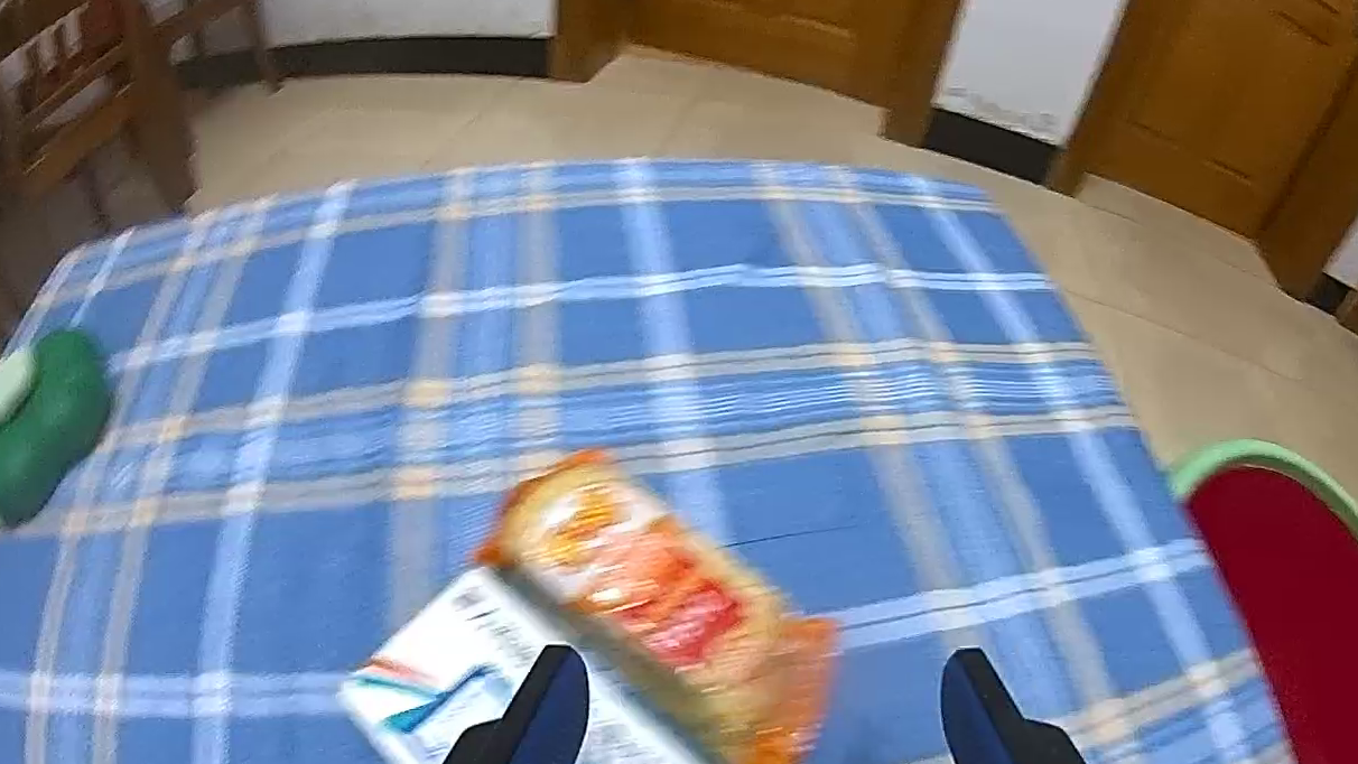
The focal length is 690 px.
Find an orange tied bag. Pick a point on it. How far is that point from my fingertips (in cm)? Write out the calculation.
Where the fingertips would meet: at (771, 660), depth ~ 13.1 cm
Orange tied bag: at (697, 627), depth ~ 16.1 cm
Ahead = object depth - fingertip depth = 16.1 - 13.1 = 3.0 cm
Right of the fingertips ~ -1.8 cm
Down from the fingertips ~ 0.0 cm
Straight-line distance = sqrt(ahead**2 + right**2 + down**2) = sqrt(3.0**2 + (-1.8)**2 + 0.0**2) = 3.5 cm
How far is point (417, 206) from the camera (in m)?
0.275
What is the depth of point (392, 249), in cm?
25.5
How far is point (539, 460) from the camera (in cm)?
20.6
